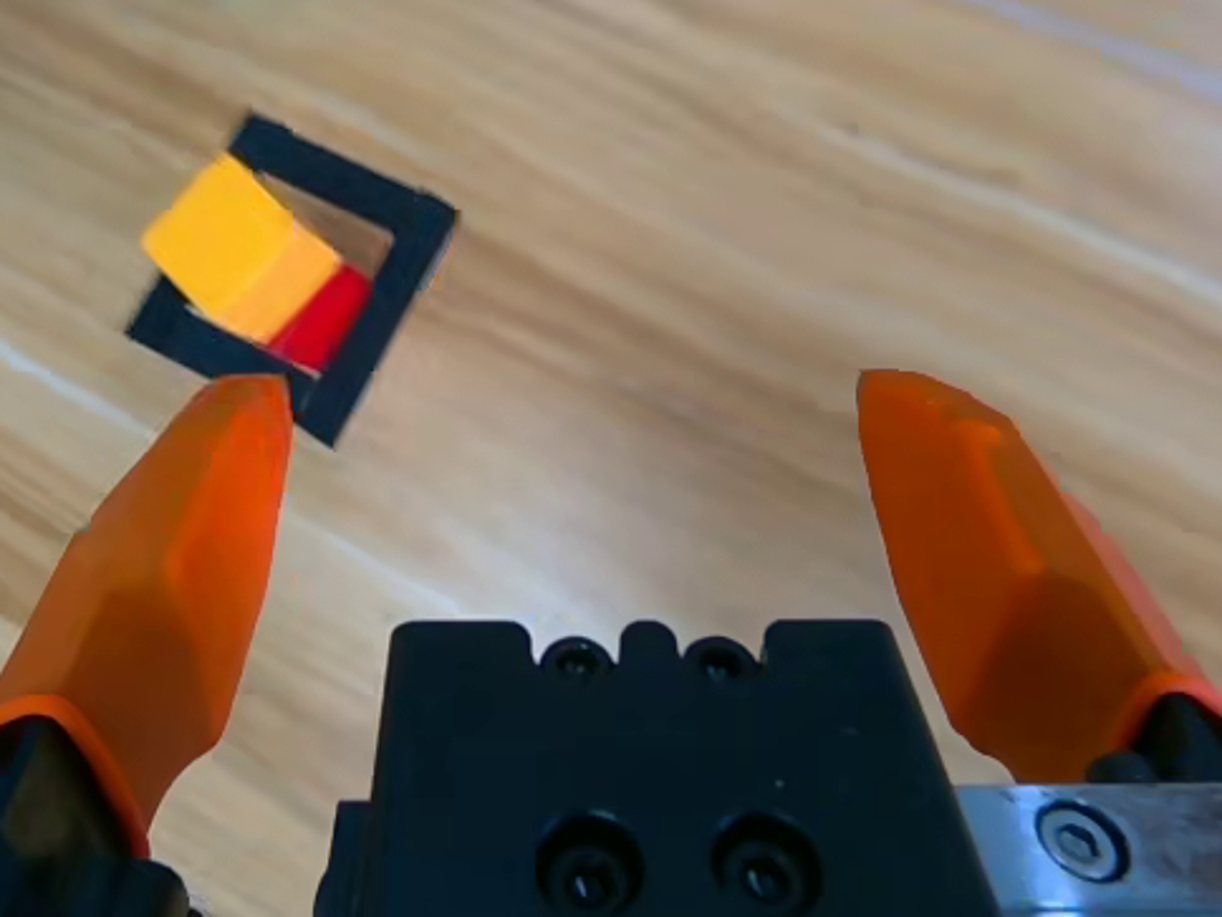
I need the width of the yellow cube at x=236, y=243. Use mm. I'd put it at 51 millimeters.
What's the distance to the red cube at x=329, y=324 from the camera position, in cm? 36.1 centimeters, roughly.
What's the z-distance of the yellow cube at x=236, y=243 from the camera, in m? It's roughly 0.302 meters from the lens.
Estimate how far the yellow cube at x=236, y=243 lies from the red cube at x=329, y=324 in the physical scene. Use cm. Around 6.5 centimeters.
